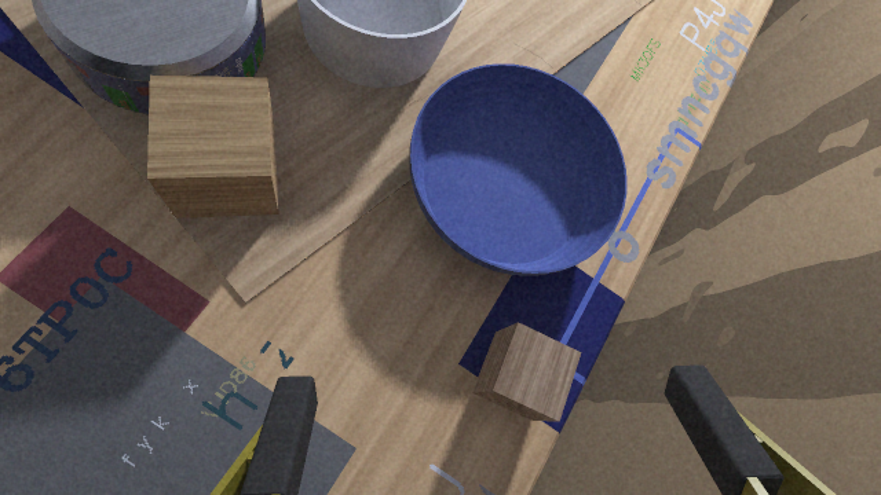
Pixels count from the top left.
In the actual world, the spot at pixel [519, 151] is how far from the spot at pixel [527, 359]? roughly 0.108 metres
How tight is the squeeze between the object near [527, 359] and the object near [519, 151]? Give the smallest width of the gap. roughly 0.021 metres
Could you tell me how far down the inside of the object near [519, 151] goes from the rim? roughly 0.023 metres
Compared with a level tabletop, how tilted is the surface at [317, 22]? roughly 85°
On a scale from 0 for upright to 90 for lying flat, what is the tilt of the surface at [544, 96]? roughly 23°
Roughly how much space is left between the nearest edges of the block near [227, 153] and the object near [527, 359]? roughly 0.110 metres
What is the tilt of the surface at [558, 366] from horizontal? roughly 0°
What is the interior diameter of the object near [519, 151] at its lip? roughly 0.100 metres
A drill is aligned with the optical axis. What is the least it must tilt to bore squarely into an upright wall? roughly 69°
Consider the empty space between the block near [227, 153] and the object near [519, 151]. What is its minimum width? roughly 0.056 metres
